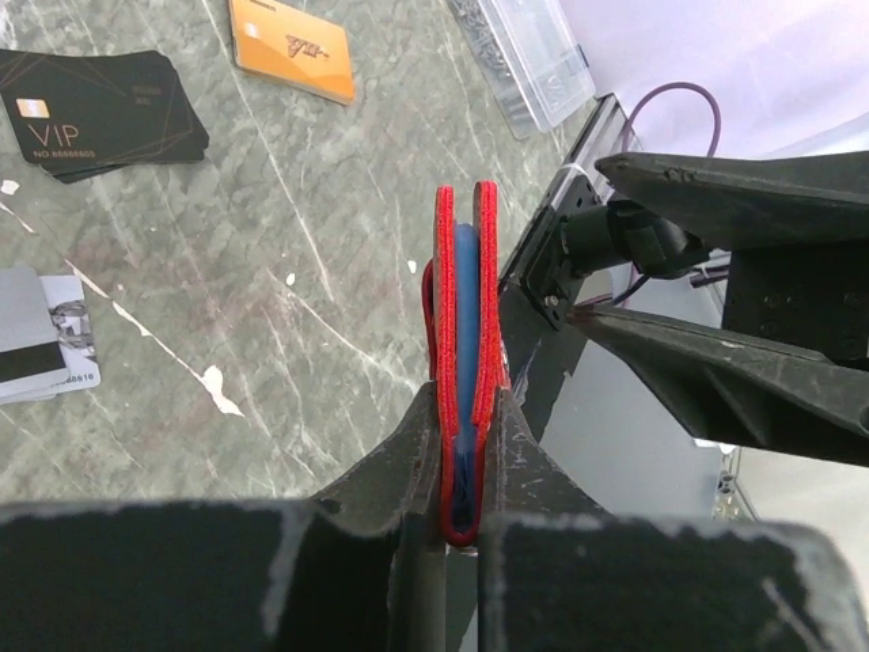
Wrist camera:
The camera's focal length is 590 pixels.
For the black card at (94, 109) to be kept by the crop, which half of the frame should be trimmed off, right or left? Right.
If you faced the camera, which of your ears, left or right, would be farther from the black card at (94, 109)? Left.
